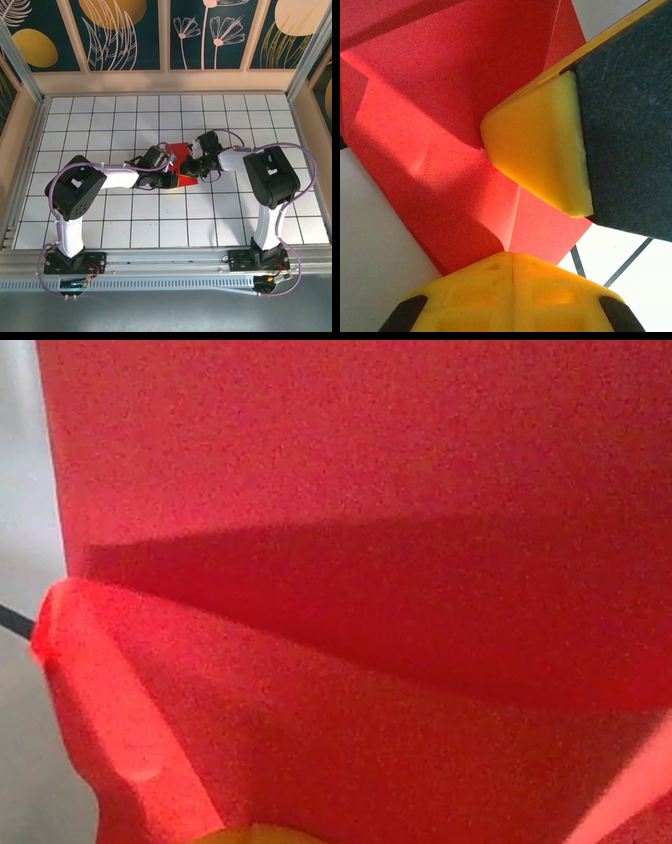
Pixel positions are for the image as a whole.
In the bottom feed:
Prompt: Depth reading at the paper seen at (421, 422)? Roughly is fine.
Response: 3in

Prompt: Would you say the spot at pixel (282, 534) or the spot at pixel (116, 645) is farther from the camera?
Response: The spot at pixel (116, 645)

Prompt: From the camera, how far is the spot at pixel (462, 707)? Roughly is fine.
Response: 3in

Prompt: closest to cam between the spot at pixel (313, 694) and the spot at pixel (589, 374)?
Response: The spot at pixel (589, 374)

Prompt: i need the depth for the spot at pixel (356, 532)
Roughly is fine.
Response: 3in

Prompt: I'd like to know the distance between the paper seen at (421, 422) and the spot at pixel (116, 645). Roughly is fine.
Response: 2in

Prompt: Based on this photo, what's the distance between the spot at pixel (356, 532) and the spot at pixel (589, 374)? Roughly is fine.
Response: 1in

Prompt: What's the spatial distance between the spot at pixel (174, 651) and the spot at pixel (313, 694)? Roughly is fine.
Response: 1in

